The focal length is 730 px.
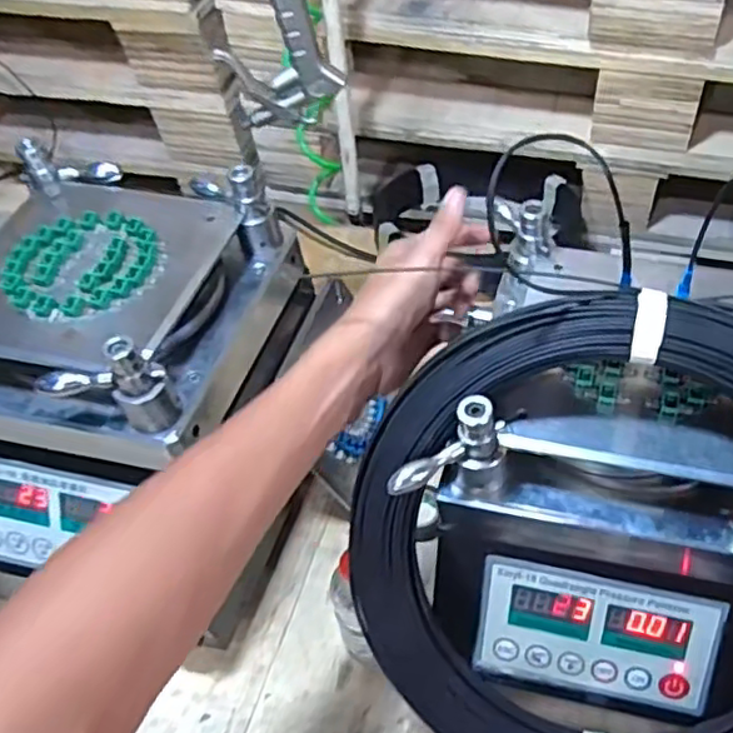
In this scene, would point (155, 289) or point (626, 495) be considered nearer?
point (626, 495)

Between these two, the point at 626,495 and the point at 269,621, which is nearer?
the point at 626,495

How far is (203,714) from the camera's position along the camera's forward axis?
0.606 metres

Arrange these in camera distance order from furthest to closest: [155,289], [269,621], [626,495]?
[269,621] → [155,289] → [626,495]

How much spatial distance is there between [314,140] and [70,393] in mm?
629

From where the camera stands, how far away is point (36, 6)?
1.129 metres

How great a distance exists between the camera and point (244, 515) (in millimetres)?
381

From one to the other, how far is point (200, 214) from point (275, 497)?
26.9 centimetres

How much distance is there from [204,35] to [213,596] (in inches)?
33.02

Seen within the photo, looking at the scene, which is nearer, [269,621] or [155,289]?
[155,289]

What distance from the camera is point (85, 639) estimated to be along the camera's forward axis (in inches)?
12.51

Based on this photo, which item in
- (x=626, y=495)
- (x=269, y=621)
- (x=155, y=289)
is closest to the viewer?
(x=626, y=495)

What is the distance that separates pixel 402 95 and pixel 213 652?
74.2cm

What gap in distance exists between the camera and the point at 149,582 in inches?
13.41

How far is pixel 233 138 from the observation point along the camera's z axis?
1.118m

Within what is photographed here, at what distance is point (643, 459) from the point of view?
39.1cm

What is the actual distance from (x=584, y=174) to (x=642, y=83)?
13.3 centimetres

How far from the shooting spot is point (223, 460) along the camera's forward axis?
385mm

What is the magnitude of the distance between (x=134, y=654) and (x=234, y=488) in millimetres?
89

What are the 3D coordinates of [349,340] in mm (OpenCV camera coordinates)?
(-6, -14, 443)

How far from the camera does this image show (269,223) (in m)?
0.588

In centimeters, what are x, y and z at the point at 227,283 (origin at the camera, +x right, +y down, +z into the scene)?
(-9.9, -6.1, 58.0)

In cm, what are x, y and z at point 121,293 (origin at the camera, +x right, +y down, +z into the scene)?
(-15.9, -4.8, 53.1)
